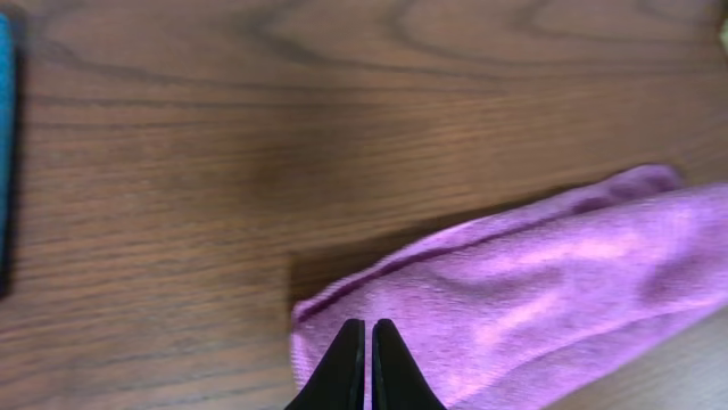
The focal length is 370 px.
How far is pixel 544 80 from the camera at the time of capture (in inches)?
10.65

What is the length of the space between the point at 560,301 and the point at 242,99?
0.220 meters

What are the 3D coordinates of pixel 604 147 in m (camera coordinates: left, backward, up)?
(-0.177, -0.272, 0.044)

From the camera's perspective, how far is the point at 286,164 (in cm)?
21.1

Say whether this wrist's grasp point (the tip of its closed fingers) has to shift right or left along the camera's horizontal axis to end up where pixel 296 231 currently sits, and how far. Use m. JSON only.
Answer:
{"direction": "left", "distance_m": 0.038}

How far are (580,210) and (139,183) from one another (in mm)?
261

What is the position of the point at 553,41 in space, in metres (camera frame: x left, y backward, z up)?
(-0.143, -0.281, 0.126)

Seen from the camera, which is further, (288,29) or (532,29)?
(532,29)

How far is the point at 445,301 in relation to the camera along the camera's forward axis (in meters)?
0.187

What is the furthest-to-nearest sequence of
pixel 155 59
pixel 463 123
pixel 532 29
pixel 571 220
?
pixel 532 29 → pixel 463 123 → pixel 571 220 → pixel 155 59

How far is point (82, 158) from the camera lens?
185mm

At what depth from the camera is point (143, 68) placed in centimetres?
20.2

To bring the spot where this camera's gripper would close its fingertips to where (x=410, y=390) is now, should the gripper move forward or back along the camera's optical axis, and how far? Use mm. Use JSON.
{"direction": "back", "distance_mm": 35}

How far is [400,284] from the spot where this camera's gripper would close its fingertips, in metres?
0.093

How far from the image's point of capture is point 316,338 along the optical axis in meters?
0.170

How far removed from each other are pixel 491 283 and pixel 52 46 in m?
0.268

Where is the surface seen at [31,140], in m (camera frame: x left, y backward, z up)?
(0.167, -0.181, 0.032)

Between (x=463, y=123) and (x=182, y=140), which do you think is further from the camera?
(x=463, y=123)

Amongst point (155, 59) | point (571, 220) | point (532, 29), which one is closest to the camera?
point (155, 59)

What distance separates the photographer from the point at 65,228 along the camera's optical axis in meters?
0.178

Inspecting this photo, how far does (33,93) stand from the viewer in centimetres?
18.6

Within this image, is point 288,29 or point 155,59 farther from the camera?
point 288,29

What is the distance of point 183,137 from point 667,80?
0.371 m

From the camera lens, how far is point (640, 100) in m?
0.292

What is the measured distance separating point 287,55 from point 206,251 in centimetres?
12.5

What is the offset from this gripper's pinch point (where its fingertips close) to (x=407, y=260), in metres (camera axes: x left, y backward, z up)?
(-0.023, -0.109, 0.004)

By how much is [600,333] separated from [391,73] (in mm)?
208
